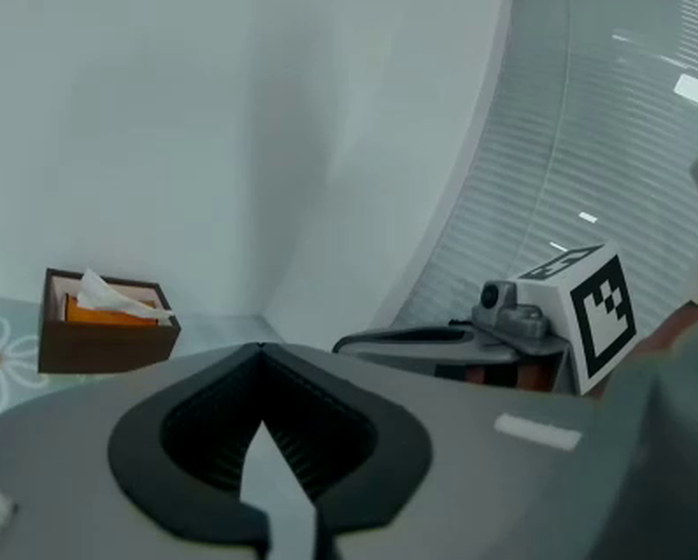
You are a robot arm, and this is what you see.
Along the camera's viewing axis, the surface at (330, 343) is 658 mm out.
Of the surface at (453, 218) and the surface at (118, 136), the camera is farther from the surface at (453, 218).
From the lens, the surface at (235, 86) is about 354 mm away.
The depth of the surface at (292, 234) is 672 mm.
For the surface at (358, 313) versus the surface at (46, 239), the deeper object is the surface at (358, 313).
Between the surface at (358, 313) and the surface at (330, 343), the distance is 103 mm.
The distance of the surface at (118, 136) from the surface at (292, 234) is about 469 mm.
